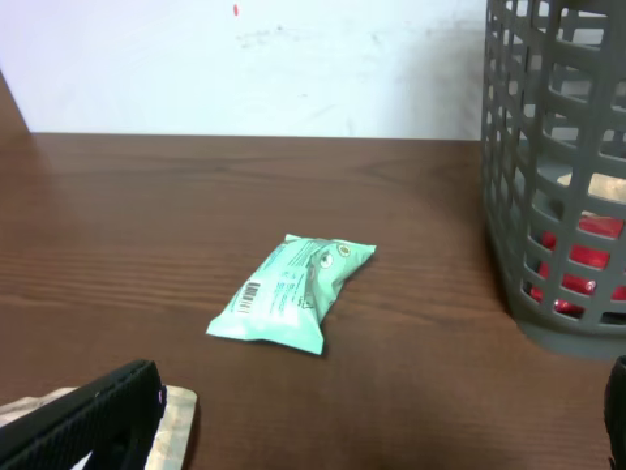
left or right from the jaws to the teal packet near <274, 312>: left
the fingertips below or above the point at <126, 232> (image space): below
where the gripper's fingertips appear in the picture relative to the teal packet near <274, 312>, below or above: below
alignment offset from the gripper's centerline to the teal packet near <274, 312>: left 60 millimetres and down 103 millimetres
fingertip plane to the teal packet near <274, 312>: 167 millimetres
